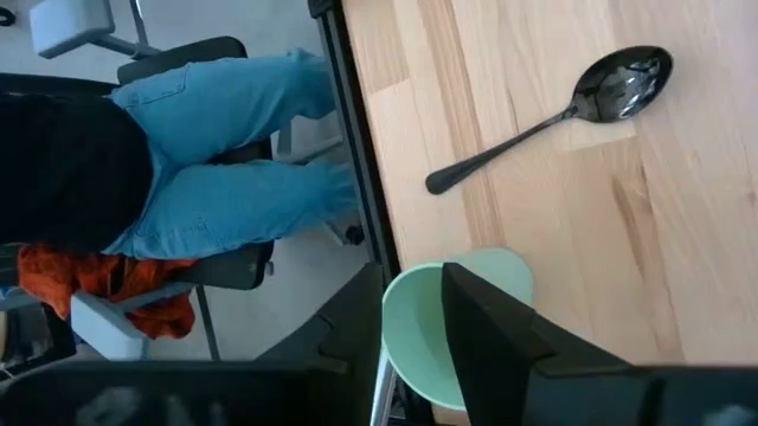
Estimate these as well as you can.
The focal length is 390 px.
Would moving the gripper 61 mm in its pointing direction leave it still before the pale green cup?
Yes
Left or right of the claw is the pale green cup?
Right
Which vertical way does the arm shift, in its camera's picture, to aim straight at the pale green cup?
Down
